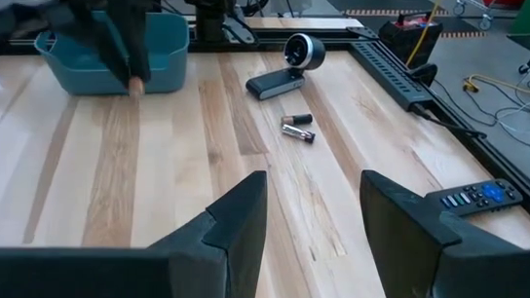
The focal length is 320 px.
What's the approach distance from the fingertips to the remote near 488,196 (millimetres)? Around 255 mm
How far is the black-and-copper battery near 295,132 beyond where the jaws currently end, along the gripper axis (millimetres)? Around 344 mm
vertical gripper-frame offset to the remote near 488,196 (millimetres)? Down by 166 mm
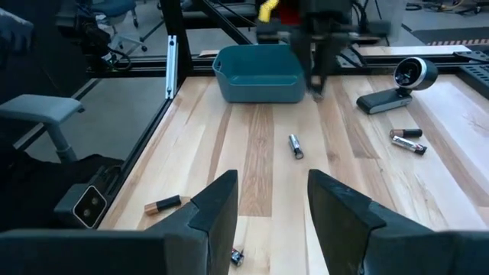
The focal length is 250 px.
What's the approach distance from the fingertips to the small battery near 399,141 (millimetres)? Around 290 mm
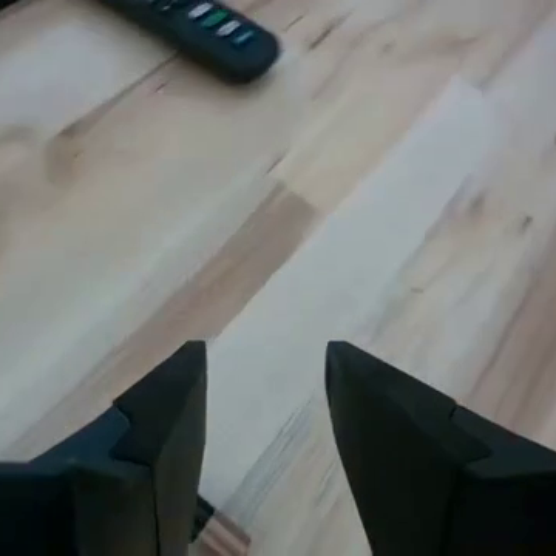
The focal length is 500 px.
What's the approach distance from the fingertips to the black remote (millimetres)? Around 218 mm
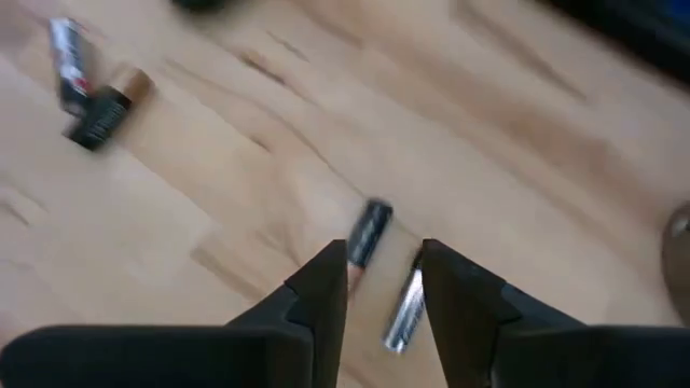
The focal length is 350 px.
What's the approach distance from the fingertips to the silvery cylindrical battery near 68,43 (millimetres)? Around 102 mm
